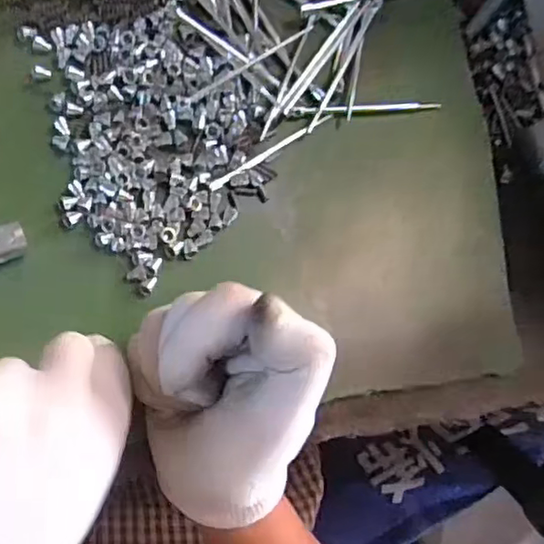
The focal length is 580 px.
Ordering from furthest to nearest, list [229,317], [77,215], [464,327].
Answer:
[464,327], [77,215], [229,317]

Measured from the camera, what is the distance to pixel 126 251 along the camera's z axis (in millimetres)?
303

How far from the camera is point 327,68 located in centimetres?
37.2

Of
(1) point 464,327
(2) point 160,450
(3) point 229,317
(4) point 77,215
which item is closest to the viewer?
(3) point 229,317

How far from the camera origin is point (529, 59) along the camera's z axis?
42.3 cm

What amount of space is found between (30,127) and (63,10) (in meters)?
0.067

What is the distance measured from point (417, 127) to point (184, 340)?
0.729ft

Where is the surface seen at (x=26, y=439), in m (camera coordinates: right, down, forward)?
(-0.087, 0.059, 0.188)

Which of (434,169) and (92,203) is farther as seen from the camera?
(434,169)

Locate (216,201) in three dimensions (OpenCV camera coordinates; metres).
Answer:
(-0.033, -0.036, 0.326)

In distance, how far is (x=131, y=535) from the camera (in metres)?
0.370

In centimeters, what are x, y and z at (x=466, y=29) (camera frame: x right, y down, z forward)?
(11.0, -14.1, 41.9)

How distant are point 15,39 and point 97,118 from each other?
6.0cm

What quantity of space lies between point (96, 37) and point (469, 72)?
0.221 m

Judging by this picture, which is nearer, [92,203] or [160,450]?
[160,450]

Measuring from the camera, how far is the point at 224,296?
8.83 inches

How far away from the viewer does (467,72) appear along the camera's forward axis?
400 mm

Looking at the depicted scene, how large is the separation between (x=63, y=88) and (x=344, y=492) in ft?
1.599

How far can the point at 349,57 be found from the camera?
0.377 metres

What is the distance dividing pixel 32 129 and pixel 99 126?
3.6cm

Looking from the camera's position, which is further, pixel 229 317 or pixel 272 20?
pixel 272 20

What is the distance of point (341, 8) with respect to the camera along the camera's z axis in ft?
1.251

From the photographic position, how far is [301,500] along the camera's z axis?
0.433 metres
